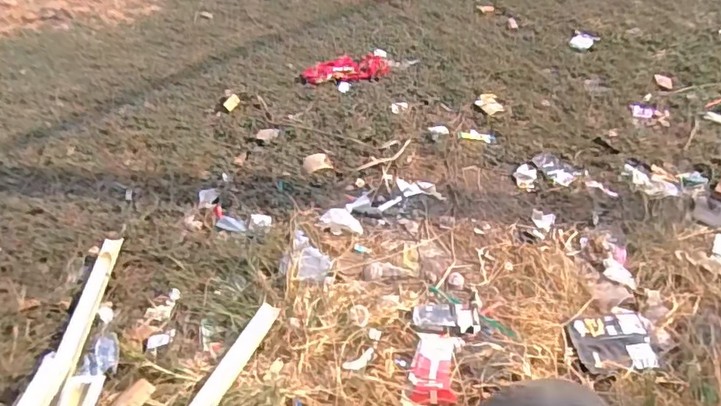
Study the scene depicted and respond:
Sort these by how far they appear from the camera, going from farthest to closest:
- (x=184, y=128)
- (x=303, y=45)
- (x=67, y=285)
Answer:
1. (x=303, y=45)
2. (x=184, y=128)
3. (x=67, y=285)

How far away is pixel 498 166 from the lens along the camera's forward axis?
1375mm

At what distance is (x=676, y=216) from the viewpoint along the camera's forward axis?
1232 millimetres

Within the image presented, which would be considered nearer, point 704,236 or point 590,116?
point 704,236

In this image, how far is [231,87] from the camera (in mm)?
1518

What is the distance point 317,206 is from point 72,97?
0.811 m

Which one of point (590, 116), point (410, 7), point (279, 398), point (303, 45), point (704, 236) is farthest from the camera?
point (410, 7)

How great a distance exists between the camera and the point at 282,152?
1346mm

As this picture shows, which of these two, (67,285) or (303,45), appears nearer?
(67,285)

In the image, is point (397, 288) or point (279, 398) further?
point (397, 288)

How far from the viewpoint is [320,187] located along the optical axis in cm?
126.6

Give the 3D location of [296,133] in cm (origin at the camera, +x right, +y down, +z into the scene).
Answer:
(-16.9, -18.6, 139.6)

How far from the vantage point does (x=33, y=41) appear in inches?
67.08

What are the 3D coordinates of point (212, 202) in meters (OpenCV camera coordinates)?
(-0.339, -0.001, 1.210)

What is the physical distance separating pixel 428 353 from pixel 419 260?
9.21 inches

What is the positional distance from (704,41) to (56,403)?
221.4 centimetres

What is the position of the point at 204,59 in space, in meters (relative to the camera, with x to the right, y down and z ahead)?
(-0.492, -0.453, 1.655)

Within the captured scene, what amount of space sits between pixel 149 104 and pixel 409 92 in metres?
0.740

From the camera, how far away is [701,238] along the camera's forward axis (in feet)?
3.888

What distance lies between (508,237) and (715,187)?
22.95 inches

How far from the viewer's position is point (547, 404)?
34.4cm

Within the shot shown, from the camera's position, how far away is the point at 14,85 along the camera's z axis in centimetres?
152.8

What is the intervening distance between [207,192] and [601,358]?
0.899m
